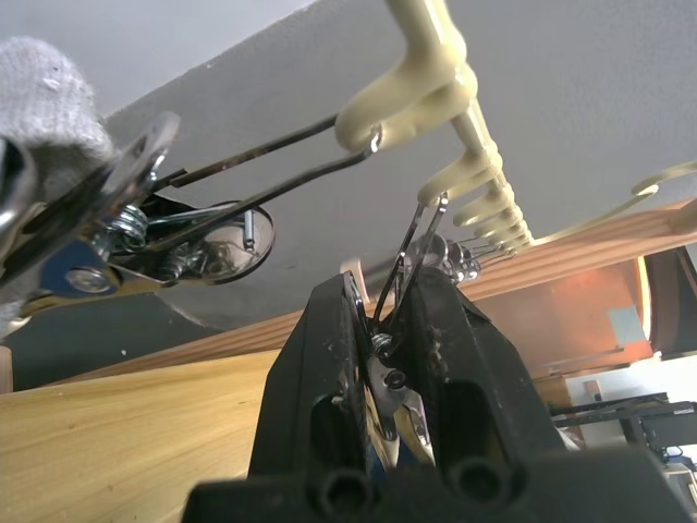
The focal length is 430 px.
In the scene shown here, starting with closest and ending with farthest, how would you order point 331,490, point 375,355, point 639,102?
point 331,490
point 375,355
point 639,102

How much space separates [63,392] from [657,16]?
1.711ft

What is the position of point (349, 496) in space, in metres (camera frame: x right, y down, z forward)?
(0.000, 0.030, 0.054)

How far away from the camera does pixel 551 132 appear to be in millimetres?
485

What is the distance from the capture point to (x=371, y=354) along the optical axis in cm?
8.5

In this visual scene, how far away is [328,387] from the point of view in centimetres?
6.6

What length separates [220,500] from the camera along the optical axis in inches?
2.09

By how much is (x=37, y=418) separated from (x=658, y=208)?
52.9cm

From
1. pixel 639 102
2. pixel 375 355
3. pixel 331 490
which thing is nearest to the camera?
pixel 331 490

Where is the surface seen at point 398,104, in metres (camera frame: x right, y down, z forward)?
(0.009, -0.031, 0.086)

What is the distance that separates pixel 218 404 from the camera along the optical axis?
345 millimetres

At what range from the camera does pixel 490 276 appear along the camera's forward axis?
1.524 feet

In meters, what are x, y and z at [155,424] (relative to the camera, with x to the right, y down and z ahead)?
(-0.134, 0.115, 0.289)

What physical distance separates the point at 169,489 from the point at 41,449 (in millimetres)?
89

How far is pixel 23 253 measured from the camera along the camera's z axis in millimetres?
111

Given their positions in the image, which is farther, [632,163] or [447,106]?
[632,163]

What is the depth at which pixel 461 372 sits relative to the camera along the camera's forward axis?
0.064 metres

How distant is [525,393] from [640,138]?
1.582 ft

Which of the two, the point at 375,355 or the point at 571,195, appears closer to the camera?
the point at 375,355

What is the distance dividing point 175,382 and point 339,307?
276 mm

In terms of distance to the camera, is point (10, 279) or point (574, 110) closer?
point (10, 279)

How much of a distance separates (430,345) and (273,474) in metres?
0.030

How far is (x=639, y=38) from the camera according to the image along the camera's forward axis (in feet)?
1.249
